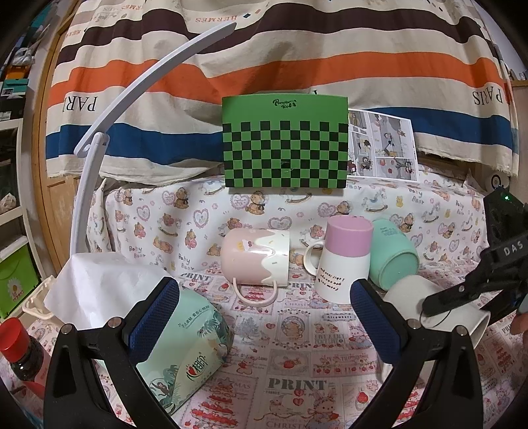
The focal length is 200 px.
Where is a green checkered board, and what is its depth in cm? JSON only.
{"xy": [284, 145], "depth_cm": 25.7}
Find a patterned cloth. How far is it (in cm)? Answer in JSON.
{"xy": [297, 379], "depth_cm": 14.4}
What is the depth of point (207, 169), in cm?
36.1
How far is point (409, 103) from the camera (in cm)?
32.4
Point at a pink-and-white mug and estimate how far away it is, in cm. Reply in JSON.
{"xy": [254, 261], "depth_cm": 25.7}
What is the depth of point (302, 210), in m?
0.30
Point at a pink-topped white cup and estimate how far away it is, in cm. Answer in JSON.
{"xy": [343, 261], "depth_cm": 23.3}
